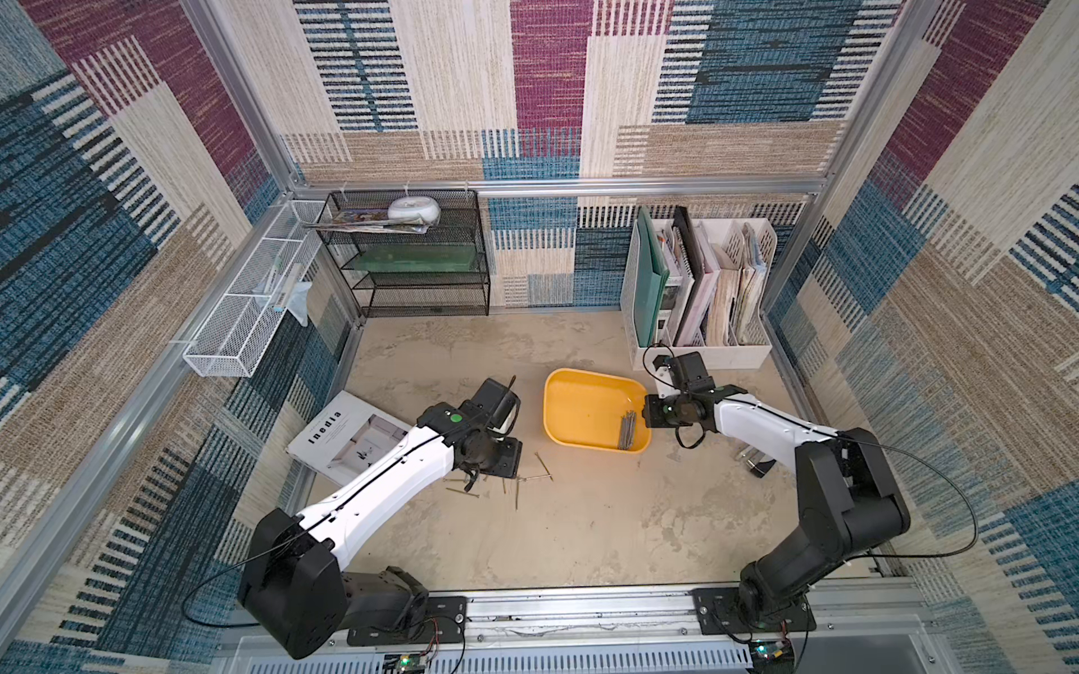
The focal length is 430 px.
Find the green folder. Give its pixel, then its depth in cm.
(652, 271), 86.8 cm
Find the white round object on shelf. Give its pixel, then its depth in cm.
(426, 210), 89.7 cm
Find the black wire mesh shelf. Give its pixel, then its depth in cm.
(399, 253), 107.2 cm
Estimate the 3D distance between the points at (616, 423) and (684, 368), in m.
0.26
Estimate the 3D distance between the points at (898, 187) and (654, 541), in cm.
80.7
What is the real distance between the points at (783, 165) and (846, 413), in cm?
56.7
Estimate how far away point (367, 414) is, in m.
0.97
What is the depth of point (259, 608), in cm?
42.7
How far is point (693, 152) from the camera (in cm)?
92.1
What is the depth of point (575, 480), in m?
0.91
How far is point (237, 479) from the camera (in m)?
0.79
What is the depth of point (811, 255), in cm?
105.2
